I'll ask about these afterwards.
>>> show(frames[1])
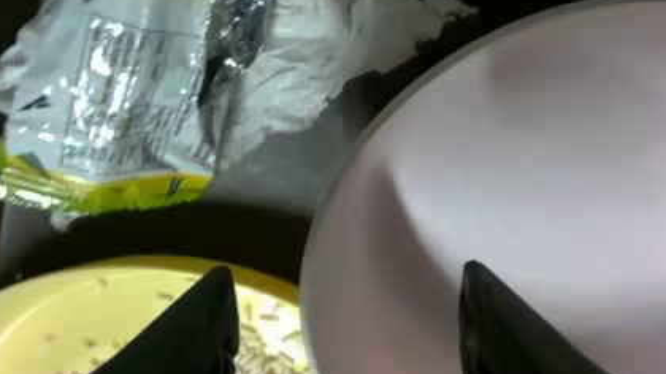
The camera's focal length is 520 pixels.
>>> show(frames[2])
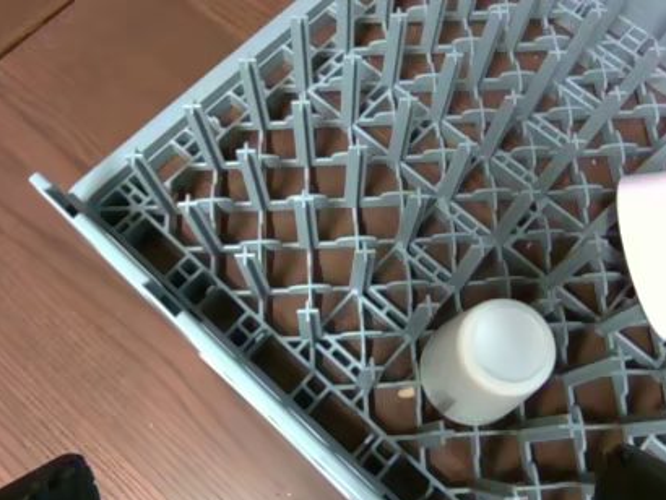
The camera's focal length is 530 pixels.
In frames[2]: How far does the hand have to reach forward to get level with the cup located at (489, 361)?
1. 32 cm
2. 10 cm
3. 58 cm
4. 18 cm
4
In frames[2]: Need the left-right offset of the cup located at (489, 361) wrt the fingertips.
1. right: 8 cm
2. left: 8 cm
1
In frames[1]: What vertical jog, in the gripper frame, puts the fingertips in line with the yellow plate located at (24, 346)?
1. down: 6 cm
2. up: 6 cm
1
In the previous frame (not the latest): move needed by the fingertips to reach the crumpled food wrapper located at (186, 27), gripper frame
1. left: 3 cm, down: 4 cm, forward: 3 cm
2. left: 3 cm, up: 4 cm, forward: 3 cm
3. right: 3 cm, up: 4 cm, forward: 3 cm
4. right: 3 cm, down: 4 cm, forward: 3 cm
2
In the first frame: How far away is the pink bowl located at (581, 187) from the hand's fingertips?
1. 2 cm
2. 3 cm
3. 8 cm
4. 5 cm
3
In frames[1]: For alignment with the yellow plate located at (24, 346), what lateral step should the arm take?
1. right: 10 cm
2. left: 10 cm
2
